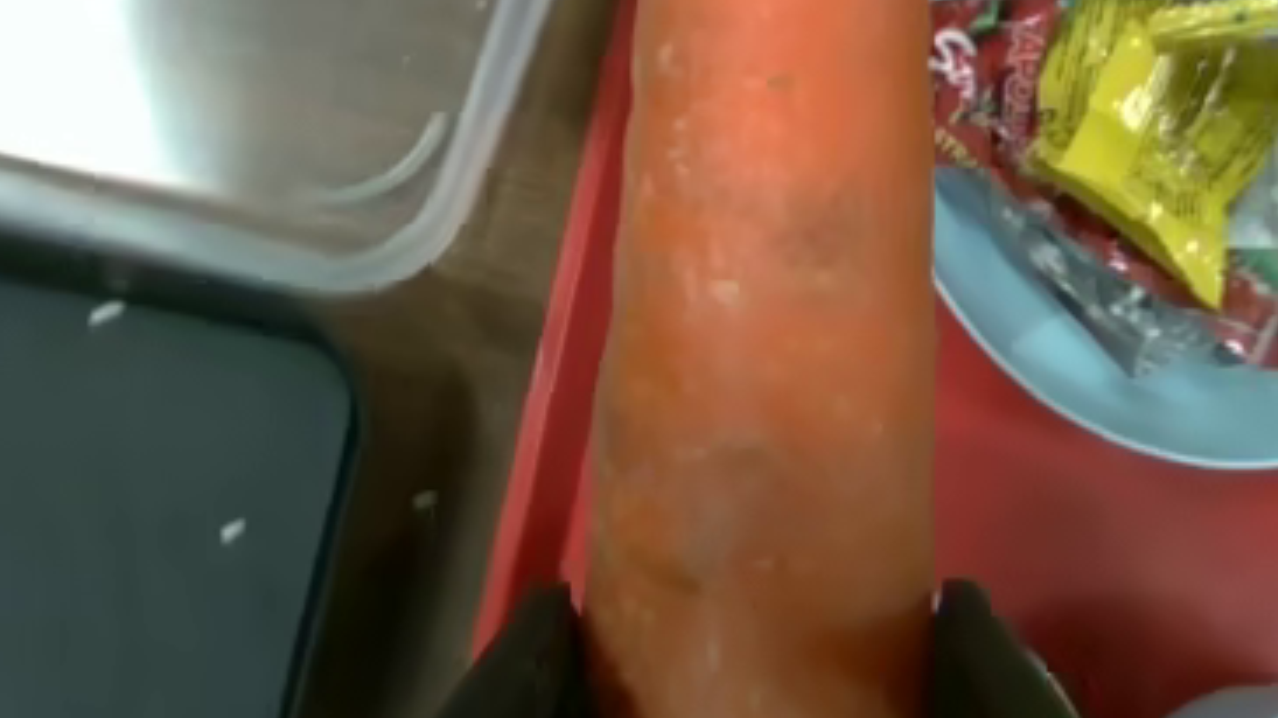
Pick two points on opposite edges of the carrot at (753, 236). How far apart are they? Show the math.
Real size: about 2.5 cm
Edges: (619, 235), (924, 239)
Size in the image = sqrt((924 - 619)^2 + (239 - 235)^2) = 305 px
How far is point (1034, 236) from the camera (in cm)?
24.8
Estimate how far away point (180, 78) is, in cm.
25.2
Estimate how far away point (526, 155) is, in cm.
26.5
